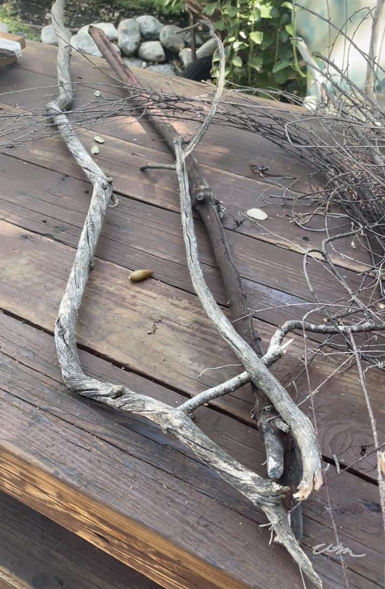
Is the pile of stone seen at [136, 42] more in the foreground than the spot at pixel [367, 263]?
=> no
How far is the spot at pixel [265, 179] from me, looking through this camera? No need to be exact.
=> 1.9 m
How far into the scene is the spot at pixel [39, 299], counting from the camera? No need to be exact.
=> 1.5 m
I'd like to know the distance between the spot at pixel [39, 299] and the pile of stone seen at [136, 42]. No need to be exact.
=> 2.7 m
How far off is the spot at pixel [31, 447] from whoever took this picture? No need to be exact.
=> 1.3 m
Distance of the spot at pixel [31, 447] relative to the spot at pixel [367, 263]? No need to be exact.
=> 0.8 m
